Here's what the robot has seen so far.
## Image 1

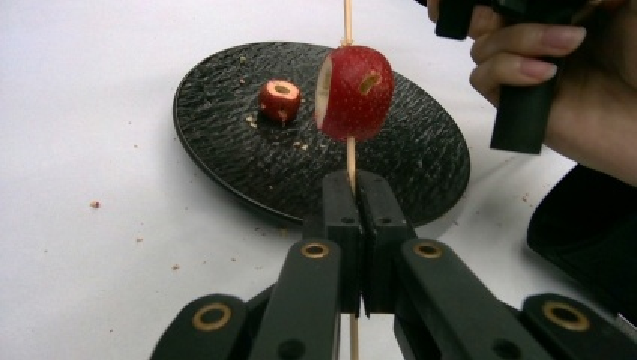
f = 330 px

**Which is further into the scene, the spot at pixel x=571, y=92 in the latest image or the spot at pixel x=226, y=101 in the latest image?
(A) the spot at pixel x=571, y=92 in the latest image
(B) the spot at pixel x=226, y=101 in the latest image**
(B)

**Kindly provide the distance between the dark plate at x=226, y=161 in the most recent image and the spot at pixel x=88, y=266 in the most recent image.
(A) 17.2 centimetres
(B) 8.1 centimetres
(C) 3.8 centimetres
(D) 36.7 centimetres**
(B)

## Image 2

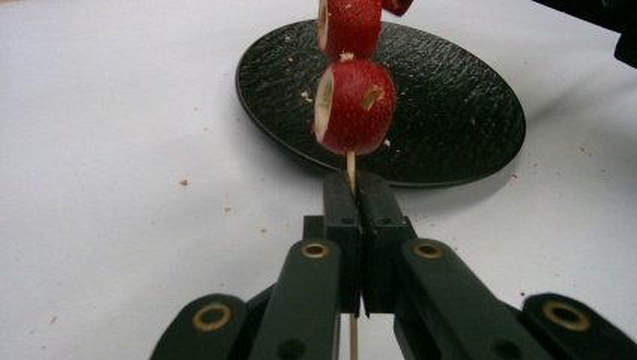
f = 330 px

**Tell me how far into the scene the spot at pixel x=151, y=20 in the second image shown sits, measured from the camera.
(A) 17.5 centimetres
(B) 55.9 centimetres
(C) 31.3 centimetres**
(C)

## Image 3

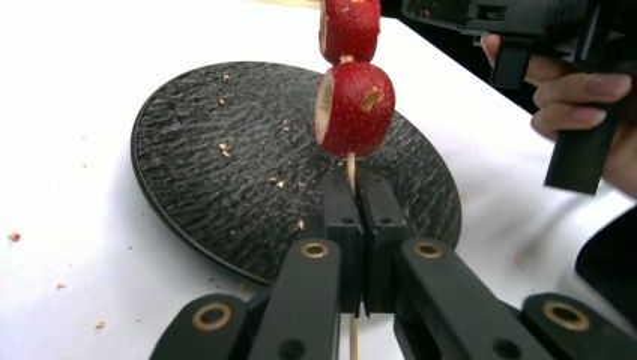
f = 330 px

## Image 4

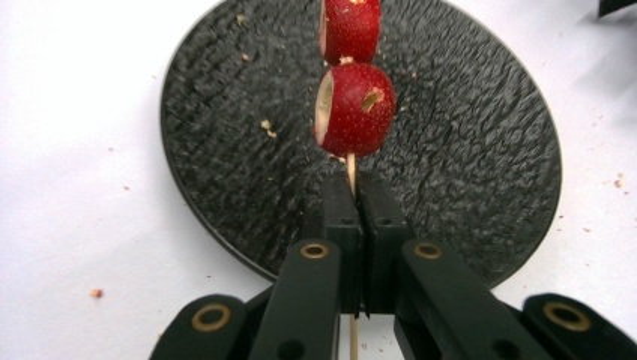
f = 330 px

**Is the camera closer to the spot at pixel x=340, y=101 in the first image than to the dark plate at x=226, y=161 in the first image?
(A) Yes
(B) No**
(A)

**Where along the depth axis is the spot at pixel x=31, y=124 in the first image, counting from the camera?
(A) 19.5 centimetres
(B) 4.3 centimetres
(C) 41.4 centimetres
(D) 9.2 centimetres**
(A)

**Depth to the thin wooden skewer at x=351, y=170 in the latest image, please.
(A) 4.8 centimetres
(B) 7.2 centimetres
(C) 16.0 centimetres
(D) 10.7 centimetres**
(D)

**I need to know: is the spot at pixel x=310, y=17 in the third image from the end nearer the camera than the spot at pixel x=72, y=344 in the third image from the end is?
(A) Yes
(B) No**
(B)

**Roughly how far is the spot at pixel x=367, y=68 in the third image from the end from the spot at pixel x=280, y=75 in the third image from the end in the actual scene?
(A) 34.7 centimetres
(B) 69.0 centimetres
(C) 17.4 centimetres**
(C)

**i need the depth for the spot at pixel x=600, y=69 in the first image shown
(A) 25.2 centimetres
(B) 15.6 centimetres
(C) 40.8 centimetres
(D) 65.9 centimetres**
(B)

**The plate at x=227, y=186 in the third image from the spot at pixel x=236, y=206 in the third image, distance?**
1.5 centimetres

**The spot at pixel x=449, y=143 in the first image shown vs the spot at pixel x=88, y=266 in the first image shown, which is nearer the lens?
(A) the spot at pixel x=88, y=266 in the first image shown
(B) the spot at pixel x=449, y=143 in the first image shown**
(A)

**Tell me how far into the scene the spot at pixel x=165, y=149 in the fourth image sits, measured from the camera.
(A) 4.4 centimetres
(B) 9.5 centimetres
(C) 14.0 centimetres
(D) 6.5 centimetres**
(C)

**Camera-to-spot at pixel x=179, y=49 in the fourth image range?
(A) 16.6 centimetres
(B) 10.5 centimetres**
(A)

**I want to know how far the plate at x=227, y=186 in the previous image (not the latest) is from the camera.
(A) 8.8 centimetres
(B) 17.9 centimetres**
(B)

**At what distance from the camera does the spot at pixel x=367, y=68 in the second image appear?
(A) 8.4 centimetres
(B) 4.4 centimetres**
(A)

